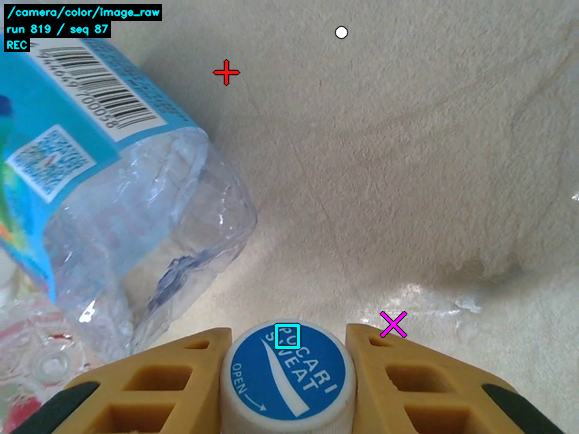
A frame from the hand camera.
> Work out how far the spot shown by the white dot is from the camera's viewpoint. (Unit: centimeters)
Close to 8.1 centimeters.
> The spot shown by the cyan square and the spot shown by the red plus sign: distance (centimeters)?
Around 7.1 centimeters, point to point.
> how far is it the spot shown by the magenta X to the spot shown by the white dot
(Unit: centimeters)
It's about 8.3 centimeters.
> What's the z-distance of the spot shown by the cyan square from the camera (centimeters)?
8.0 centimeters, roughly.
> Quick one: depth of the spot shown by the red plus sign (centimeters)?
Maybe 9.8 centimeters.
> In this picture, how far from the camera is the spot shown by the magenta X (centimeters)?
Around 10.9 centimeters.
